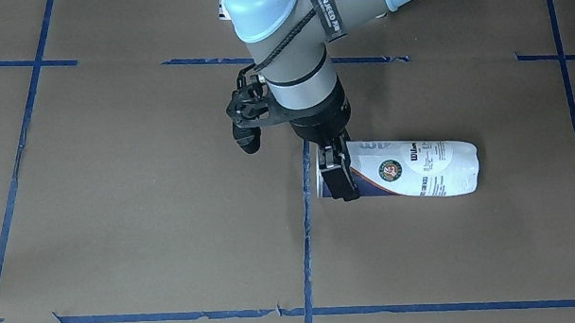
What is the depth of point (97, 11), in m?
1.013
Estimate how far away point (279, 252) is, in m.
0.865
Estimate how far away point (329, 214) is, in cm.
88.7
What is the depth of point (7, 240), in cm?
85.2
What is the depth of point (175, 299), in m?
0.835
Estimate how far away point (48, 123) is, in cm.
92.5
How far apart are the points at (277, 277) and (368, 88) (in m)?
0.325
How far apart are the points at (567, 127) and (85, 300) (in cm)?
71.3
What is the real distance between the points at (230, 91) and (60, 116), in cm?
24.1
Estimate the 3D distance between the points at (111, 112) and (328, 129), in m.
0.370
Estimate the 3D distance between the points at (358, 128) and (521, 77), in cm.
27.1
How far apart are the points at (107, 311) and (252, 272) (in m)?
0.186
